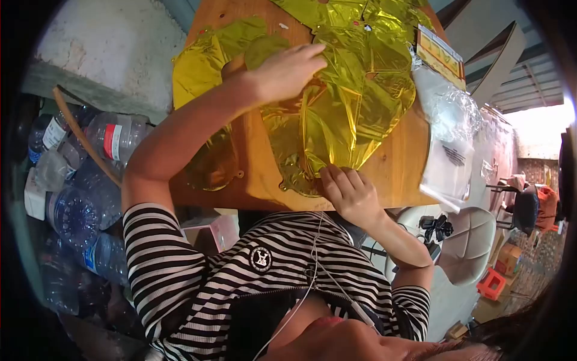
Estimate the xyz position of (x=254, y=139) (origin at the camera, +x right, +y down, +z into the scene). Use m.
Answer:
(-0.073, -0.068, 0.350)

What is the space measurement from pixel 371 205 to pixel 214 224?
750 millimetres

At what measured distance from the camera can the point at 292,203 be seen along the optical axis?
35.5cm

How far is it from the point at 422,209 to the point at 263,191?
27.97 inches

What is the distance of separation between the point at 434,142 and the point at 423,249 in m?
0.254

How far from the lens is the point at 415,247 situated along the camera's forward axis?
29.4 centimetres

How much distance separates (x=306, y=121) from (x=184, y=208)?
3.841 feet

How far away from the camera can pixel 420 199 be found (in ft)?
1.198

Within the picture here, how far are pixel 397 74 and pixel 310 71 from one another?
0.249m

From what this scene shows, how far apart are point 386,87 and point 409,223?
2.005ft

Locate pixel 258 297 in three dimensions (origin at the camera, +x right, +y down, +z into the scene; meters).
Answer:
(-0.038, 0.142, 0.178)

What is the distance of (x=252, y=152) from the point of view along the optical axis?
354mm

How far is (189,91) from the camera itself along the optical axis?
337 mm

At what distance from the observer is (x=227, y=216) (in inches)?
40.27

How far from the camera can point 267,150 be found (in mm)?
351

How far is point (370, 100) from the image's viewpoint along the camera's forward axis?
0.350 meters

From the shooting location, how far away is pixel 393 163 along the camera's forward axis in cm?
36.1

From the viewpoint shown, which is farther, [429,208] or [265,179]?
[429,208]

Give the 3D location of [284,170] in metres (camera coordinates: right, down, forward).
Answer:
(-0.014, -0.007, 0.353)

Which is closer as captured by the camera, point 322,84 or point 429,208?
point 322,84
